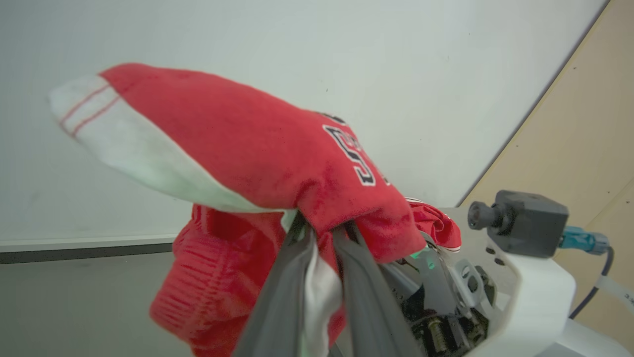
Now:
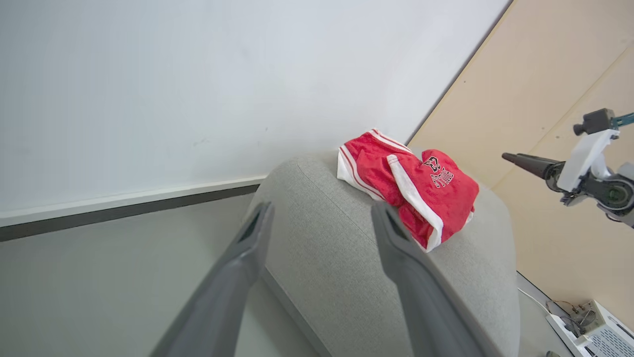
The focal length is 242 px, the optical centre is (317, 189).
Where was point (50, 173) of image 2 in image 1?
[185, 220]
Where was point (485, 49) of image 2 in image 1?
[533, 112]
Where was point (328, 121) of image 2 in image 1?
hidden
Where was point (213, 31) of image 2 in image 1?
hidden
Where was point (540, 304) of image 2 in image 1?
out of view
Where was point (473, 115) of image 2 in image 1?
[529, 174]
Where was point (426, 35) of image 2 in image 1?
[461, 110]
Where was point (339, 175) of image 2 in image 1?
hidden
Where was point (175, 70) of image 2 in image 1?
hidden
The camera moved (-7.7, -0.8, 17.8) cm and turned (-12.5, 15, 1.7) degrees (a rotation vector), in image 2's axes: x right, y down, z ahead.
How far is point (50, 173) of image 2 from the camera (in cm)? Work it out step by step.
Match in image 1: (185, 220)
Lens distortion: too large to triangulate
Depth by eye ≈ 40.8 cm
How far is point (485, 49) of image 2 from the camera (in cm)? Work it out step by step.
Match in image 1: (533, 112)
Lens distortion: too large to triangulate
Depth by eye ≈ 127.8 cm
